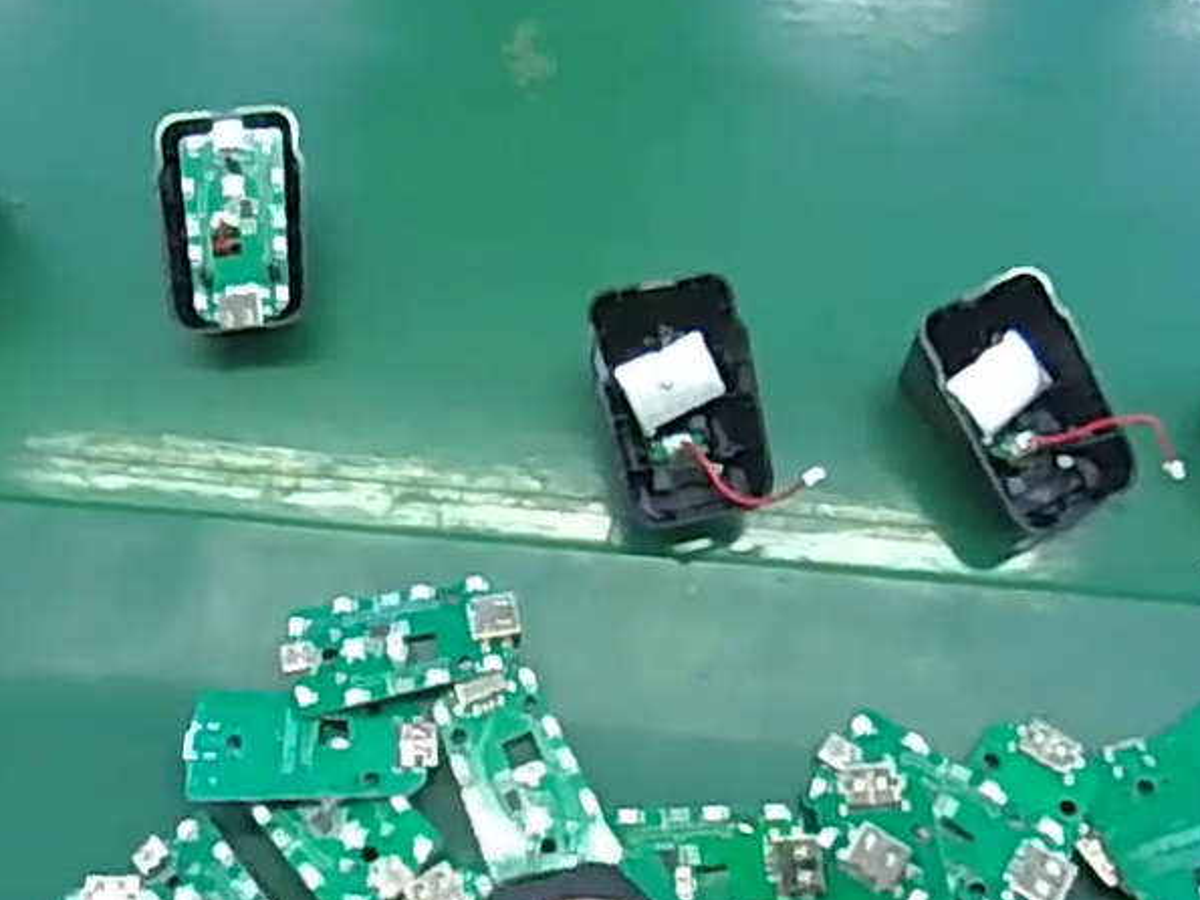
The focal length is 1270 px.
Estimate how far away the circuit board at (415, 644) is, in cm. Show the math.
Opposite edges: (280, 669), (520, 613)
Real size ≈ 6.7 cm
Size in pixels = sqrt((520 - 280)^2 + (669 - 613)^2) = 246 px
Distance = focal length * real size / size in pixels = 1270 * 6.7 / 246 = 34.6 cm
